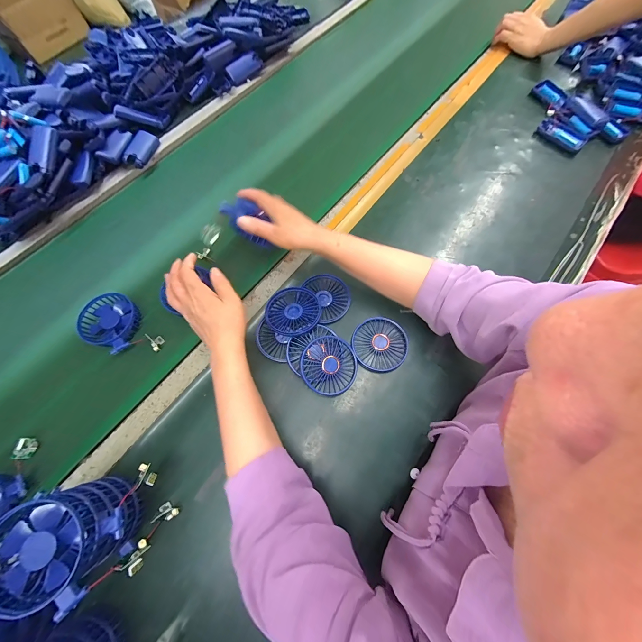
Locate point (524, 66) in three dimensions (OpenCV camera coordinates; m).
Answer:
(0.493, -0.617, 0.689)

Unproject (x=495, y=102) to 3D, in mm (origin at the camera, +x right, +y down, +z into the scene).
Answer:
(393, -492, 642)

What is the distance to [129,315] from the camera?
0.471m

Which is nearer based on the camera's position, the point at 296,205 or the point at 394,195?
the point at 394,195

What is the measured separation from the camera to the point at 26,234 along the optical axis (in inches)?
21.53

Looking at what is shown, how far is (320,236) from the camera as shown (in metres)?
0.414

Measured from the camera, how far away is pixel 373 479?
38.6 cm

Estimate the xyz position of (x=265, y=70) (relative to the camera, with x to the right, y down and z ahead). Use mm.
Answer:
(-139, -624, 709)

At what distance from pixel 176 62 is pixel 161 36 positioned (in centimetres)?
8.4

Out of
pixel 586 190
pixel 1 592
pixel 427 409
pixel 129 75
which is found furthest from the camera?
pixel 129 75

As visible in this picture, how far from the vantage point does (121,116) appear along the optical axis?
60.1 centimetres

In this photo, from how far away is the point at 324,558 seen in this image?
23.7cm

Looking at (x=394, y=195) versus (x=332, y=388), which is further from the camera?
(x=394, y=195)

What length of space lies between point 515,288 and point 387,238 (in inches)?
11.18

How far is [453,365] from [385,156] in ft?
1.457

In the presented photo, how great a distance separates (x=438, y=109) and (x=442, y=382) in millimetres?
600

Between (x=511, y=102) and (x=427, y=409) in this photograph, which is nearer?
(x=427, y=409)

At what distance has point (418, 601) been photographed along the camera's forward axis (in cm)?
19.4

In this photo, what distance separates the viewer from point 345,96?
2.672ft

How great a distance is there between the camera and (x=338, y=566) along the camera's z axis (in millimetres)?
235

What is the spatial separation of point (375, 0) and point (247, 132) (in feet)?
2.119

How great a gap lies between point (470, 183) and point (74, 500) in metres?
0.766

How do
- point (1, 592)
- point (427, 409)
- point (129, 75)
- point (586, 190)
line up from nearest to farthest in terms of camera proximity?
point (1, 592) < point (427, 409) < point (586, 190) < point (129, 75)
